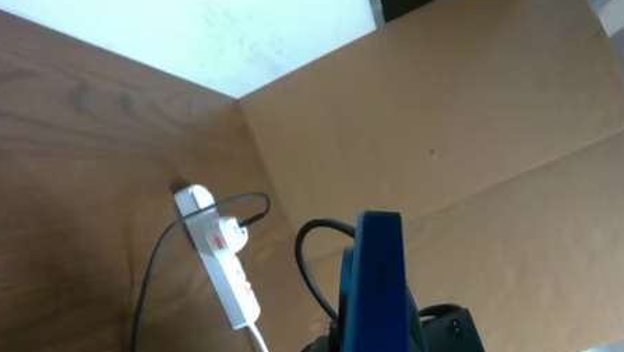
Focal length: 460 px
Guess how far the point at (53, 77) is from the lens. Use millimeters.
533 millimetres

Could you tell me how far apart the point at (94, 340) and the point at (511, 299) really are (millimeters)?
796 millimetres

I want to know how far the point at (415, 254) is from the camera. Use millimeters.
965 millimetres

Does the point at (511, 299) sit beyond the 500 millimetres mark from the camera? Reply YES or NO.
YES

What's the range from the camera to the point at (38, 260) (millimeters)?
404 millimetres

